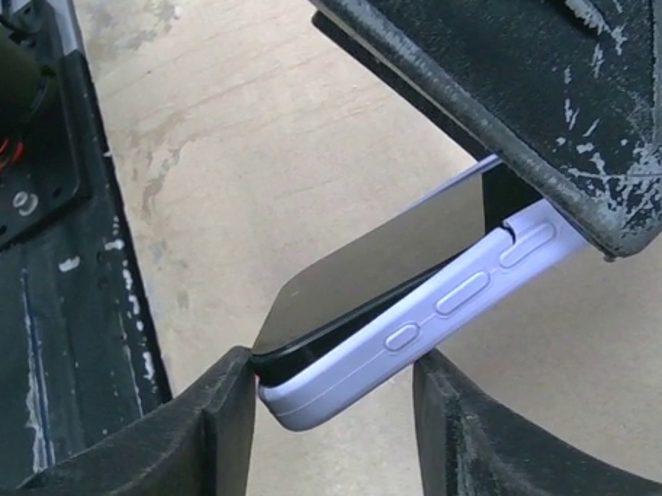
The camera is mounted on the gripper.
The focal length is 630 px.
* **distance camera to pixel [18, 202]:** 355 mm.
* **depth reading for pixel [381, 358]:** 122 mm.
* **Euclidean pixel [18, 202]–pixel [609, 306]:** 308 mm.
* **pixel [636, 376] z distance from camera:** 198 mm.
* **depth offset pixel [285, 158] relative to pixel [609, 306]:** 93 mm.
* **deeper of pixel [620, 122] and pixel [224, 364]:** Pixel [224, 364].
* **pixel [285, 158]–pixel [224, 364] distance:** 190 mm.
